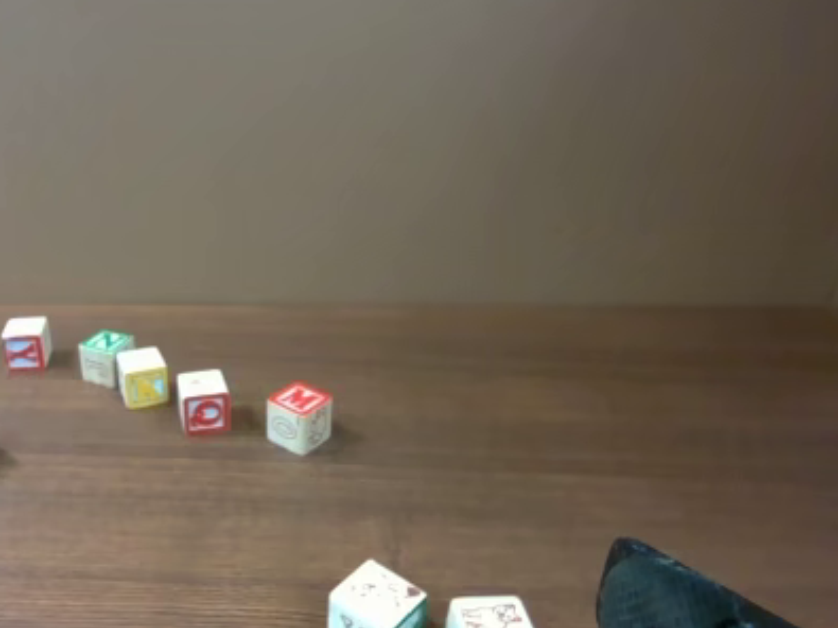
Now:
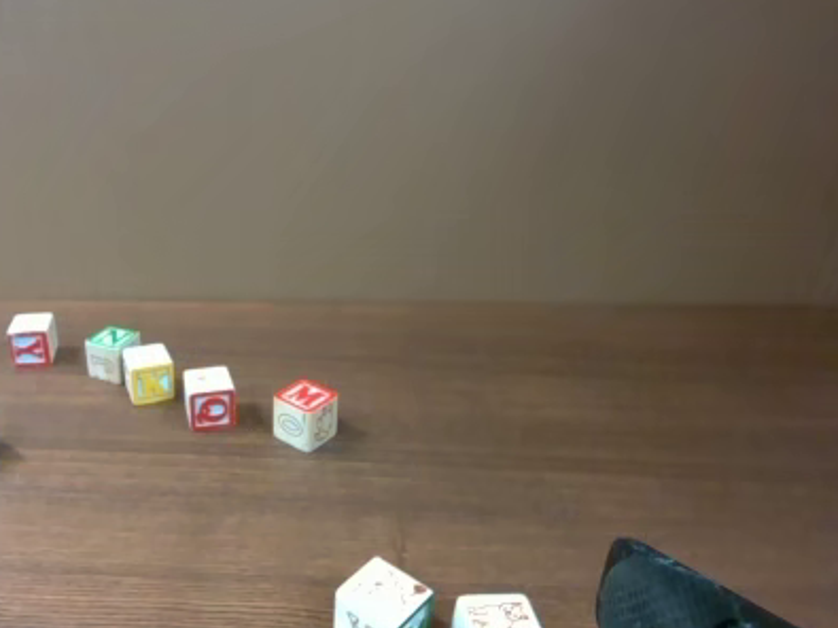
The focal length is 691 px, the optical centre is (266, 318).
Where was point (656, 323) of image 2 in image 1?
[649, 325]
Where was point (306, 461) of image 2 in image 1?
[300, 464]
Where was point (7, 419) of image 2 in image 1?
[1, 423]
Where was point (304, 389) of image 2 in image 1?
[298, 392]
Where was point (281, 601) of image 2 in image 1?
[275, 604]
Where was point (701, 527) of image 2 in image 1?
[694, 528]
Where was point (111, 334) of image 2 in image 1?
[105, 337]
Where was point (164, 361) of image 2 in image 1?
[158, 365]
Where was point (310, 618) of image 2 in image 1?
[305, 621]
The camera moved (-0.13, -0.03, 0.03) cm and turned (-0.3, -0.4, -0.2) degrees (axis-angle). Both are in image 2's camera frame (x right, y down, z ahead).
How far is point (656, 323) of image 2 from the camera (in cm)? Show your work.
Same point in image 1: (649, 325)
Lens distortion: small
With the camera's turn undone = (649, 325) rotated by (0.3, 0.4, 0.2) degrees = (655, 323)
Parallax in x = 655 − 656 = -1 px, too small to triangulate
Estimated depth ≈ 59.9 cm
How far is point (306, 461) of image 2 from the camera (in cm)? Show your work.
Same point in image 1: (300, 464)
Lens distortion: small
With the camera's turn undone = (300, 464) rotated by (0.3, 0.4, 0.2) degrees = (304, 460)
Parallax in x = 304 − 306 = -2 px, too small to triangulate
Estimated depth ≈ 42.5 cm
